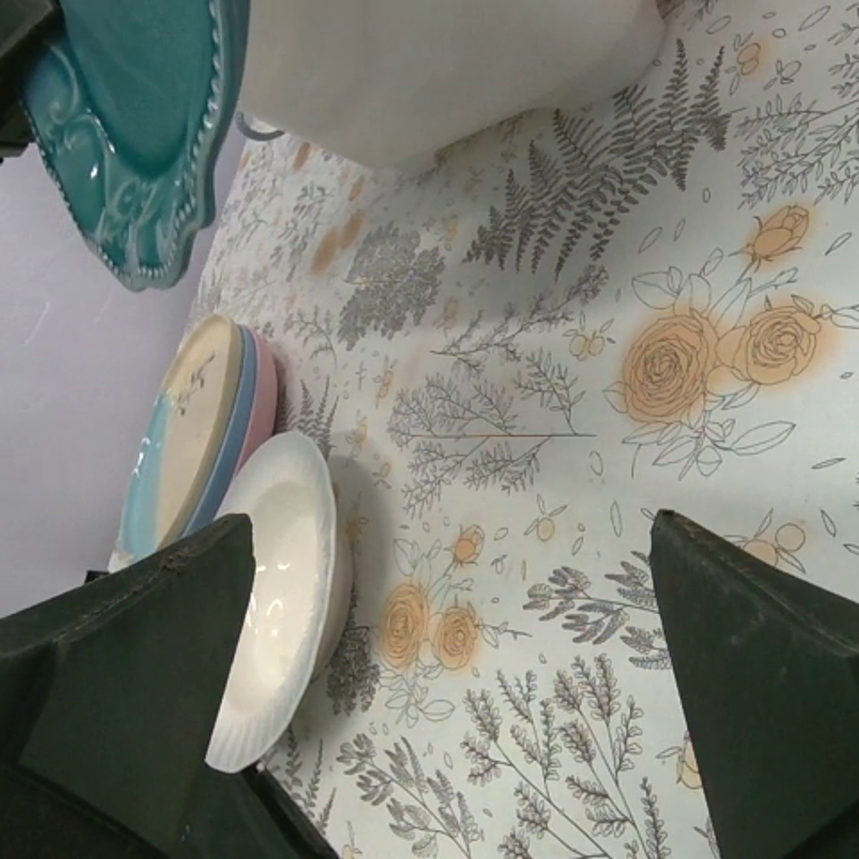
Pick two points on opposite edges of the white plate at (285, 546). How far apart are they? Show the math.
Actual size: about 16.4 cm
Edge pixels: (274, 742), (290, 433)
Size in the image = sqrt((290 - 274)^2 + (742 - 433)^2) = 309 px
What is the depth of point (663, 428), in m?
0.244
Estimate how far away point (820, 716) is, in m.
0.079
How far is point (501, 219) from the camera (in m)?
0.363
